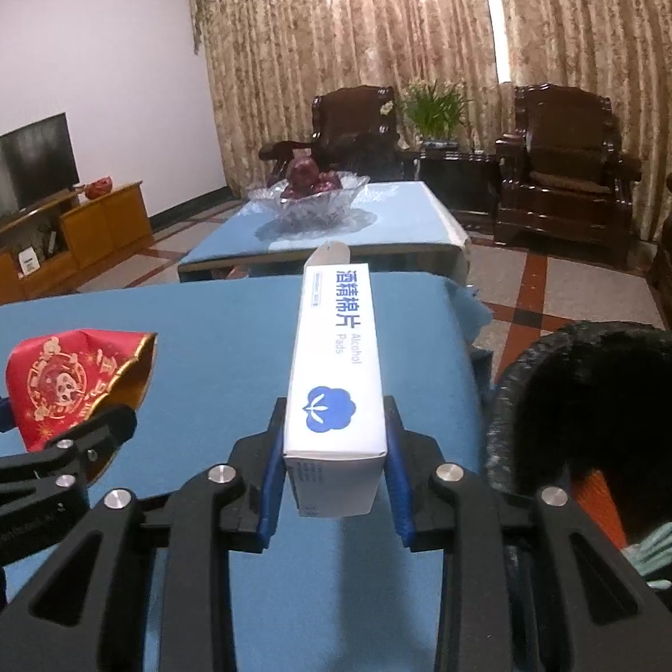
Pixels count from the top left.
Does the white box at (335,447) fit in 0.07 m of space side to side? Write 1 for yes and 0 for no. 1
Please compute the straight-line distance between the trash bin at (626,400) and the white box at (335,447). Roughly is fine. 0.39 m
